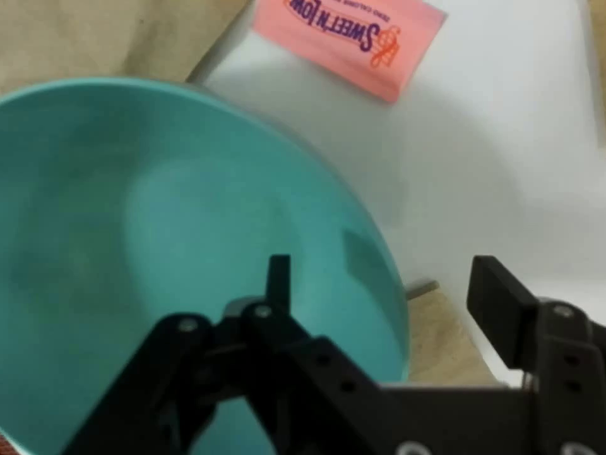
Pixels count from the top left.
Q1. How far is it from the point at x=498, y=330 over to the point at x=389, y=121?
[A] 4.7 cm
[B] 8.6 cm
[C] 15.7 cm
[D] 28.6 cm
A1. [B] 8.6 cm

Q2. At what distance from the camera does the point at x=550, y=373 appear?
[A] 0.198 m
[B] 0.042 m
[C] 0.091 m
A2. [C] 0.091 m

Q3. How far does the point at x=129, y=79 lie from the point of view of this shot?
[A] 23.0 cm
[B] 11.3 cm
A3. [B] 11.3 cm

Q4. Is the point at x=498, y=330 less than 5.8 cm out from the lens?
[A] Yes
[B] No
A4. [B] No

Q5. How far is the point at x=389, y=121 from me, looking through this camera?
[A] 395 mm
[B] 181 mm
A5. [B] 181 mm

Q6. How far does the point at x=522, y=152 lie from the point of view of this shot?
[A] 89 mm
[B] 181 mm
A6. [B] 181 mm

